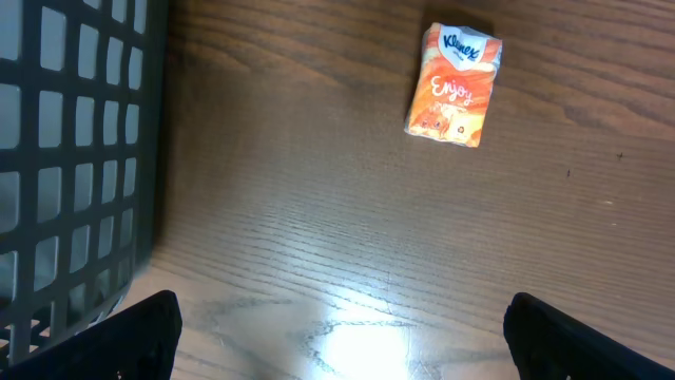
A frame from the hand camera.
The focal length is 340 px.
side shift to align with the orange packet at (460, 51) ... right: 8.0 centimeters
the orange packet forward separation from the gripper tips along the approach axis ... 17.4 centimeters
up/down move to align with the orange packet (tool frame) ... up: 5.5 centimeters
